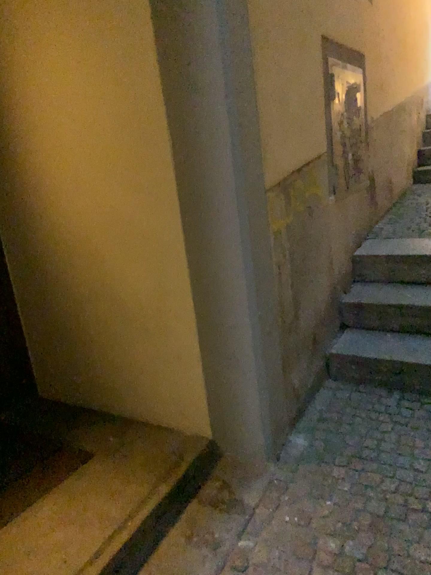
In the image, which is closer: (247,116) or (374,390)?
(247,116)

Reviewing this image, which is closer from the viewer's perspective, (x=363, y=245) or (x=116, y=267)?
(x=116, y=267)

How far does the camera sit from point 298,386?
216 centimetres

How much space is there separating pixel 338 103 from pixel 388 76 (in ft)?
4.45

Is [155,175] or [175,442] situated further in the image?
[175,442]

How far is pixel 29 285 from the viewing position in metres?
2.35

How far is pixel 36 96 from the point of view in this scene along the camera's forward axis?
77.5 inches

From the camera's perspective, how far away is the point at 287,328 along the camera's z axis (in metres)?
2.02

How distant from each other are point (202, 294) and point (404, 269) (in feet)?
4.86

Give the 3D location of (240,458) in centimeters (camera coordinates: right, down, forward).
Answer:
(10, 72, 193)

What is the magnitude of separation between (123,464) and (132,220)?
98cm

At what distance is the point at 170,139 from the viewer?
1690 millimetres

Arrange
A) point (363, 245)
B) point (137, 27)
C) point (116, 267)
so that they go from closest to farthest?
1. point (137, 27)
2. point (116, 267)
3. point (363, 245)

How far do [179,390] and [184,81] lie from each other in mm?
1213

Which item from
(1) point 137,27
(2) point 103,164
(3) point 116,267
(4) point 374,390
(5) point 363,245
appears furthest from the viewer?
(5) point 363,245

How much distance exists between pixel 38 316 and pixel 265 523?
145 cm

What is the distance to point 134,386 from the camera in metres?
2.15

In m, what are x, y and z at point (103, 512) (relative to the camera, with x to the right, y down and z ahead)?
(-0.39, 0.81, 1.66)

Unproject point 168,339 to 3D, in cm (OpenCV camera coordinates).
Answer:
(-19, 24, 196)

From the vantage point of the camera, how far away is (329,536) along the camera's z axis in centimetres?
154

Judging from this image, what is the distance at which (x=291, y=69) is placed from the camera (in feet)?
6.53

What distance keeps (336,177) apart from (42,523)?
211cm

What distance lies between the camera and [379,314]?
2.64 meters
